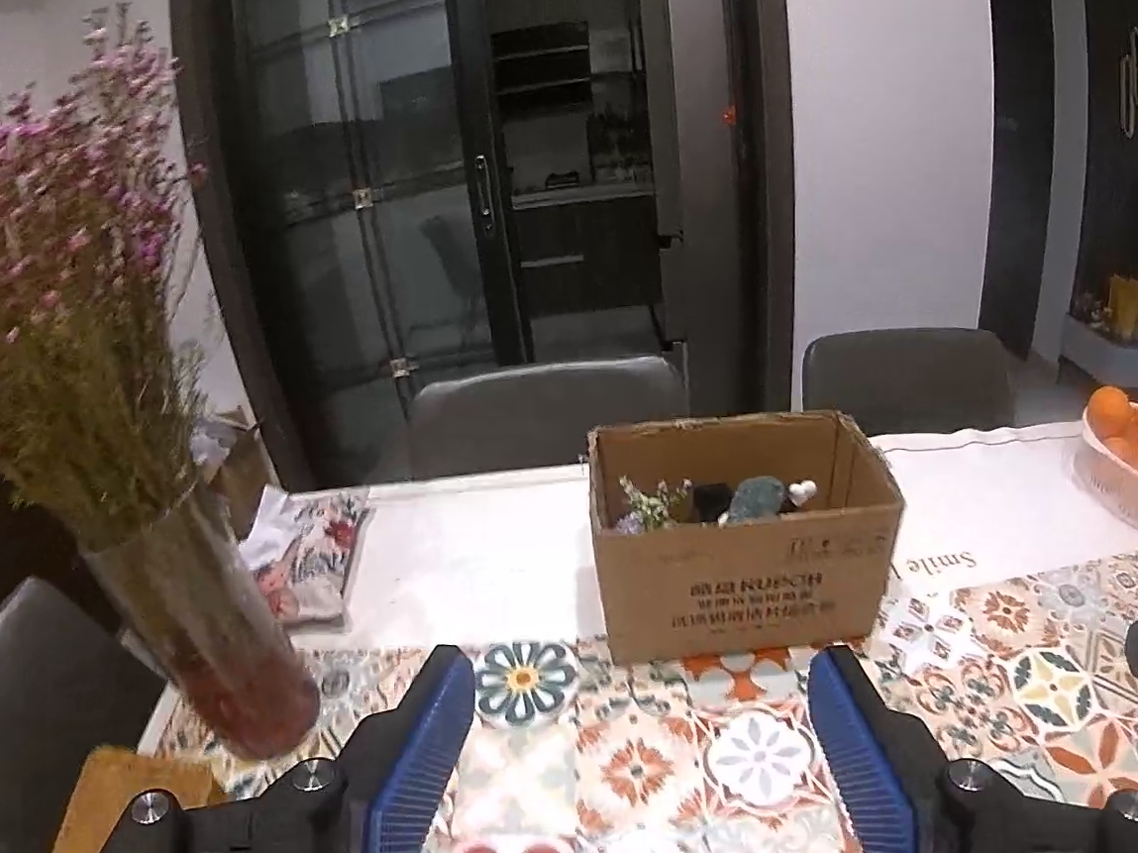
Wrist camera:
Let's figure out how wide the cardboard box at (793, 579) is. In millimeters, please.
230 millimeters

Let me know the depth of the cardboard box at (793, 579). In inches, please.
18.1 inches

